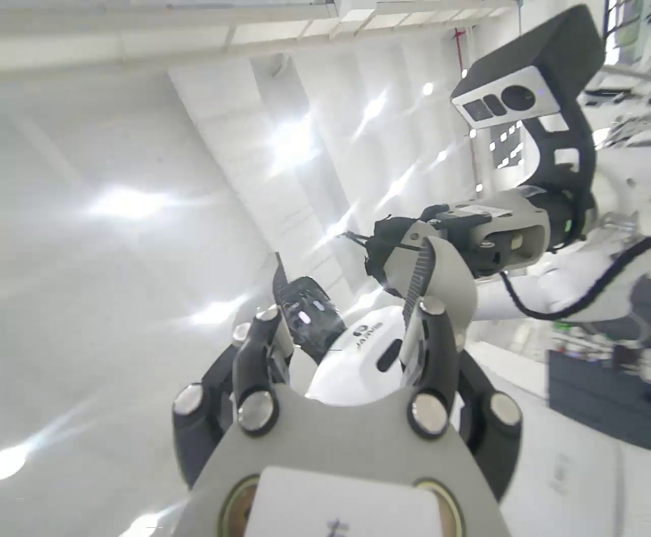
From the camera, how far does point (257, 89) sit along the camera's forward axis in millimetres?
4029

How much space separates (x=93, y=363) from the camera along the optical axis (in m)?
2.643

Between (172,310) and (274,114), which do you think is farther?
(274,114)

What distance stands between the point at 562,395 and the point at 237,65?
7540 millimetres

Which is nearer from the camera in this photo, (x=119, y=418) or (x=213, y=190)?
(x=119, y=418)

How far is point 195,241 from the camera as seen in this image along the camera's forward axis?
3581mm

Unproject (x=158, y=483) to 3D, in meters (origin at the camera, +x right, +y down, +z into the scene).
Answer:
(-2.345, 2.926, 2.833)

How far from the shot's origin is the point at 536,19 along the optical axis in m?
5.375

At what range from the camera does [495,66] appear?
0.447 ft

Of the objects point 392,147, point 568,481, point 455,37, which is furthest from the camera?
point 455,37

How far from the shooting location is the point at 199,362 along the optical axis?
10.963 feet

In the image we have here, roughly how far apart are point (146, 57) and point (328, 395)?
14.514ft

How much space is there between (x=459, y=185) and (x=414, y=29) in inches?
168.31

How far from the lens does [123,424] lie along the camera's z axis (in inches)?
104.99

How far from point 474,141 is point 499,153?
0.845m

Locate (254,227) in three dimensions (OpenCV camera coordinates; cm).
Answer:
(-164.6, -43.2, 410.9)

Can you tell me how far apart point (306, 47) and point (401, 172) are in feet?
10.759

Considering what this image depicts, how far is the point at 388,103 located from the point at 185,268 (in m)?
5.703

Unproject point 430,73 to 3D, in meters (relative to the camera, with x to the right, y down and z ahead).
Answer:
(2.343, -4.872, 6.227)

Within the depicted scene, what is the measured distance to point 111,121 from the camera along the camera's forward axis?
3005mm

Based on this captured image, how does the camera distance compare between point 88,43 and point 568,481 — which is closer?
point 568,481

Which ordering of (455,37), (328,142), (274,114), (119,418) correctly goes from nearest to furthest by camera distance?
(119,418)
(274,114)
(328,142)
(455,37)

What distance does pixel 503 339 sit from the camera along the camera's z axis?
5181 millimetres
